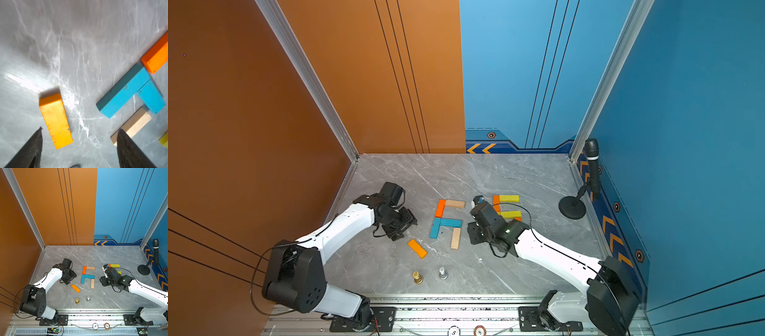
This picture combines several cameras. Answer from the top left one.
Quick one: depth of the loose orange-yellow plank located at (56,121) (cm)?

15.6 cm.

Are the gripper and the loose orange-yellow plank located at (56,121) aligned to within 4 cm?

No.

